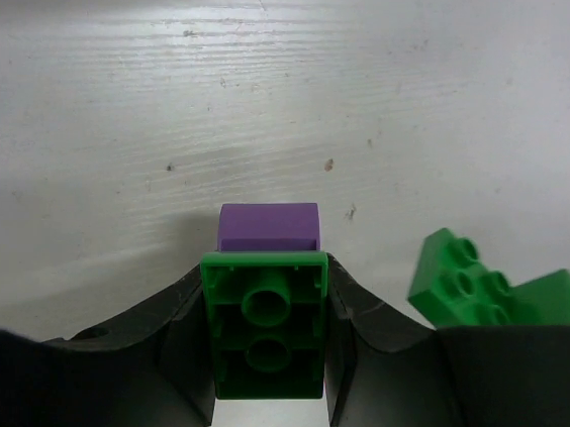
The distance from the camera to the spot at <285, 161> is 169 millimeters.
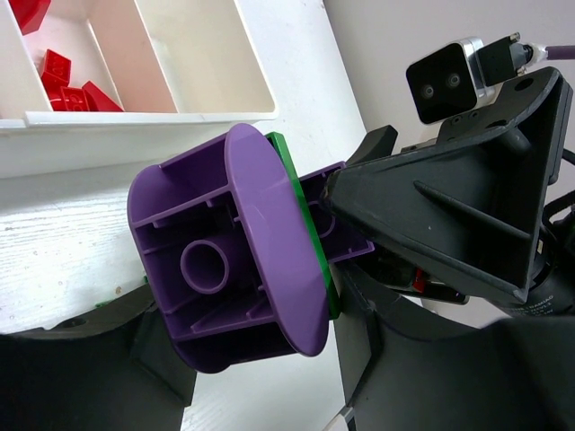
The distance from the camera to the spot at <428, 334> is 64 millimeters.
